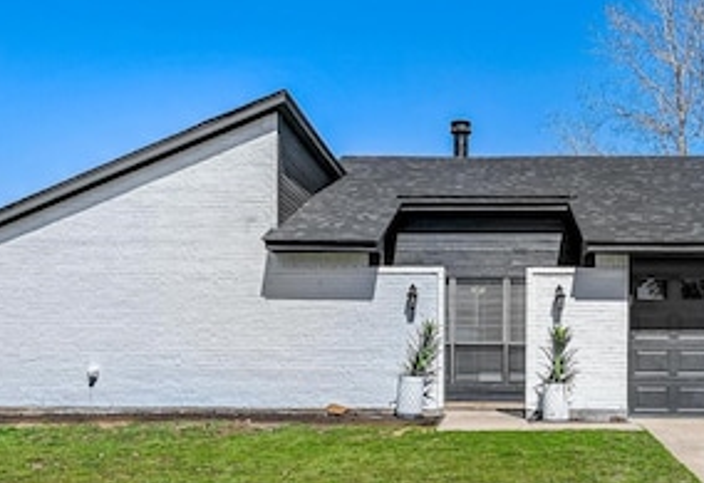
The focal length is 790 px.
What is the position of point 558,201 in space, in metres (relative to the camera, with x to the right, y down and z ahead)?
(3.81, -0.72, 14.24)

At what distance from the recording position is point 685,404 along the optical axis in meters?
12.0

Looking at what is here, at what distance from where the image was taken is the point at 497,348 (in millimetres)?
14402

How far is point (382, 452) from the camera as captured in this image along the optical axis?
29.9 ft

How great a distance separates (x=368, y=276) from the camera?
13167 mm

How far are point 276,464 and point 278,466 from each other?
0.55ft

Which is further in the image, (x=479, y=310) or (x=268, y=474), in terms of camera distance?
(x=479, y=310)

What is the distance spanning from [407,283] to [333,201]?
276 centimetres

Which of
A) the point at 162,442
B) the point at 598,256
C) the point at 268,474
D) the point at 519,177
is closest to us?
the point at 268,474

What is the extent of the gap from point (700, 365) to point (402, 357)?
4.87 m

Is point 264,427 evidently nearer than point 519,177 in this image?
Yes

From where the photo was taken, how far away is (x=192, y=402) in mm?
13438

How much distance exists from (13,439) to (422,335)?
20.0 feet

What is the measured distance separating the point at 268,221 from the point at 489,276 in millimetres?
4105

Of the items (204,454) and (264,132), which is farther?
(264,132)

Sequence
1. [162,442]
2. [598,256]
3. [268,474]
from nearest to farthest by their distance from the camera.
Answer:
1. [268,474]
2. [162,442]
3. [598,256]

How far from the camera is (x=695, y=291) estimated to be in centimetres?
1222

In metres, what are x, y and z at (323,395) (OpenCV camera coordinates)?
(-0.45, 2.58, 13.07)

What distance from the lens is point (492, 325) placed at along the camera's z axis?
47.4ft

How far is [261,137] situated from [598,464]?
8.34 m

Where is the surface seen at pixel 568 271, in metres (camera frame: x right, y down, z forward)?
(3.53, 0.48, 12.45)

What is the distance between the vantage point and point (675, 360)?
12125 mm

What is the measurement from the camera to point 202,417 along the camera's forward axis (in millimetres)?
13111
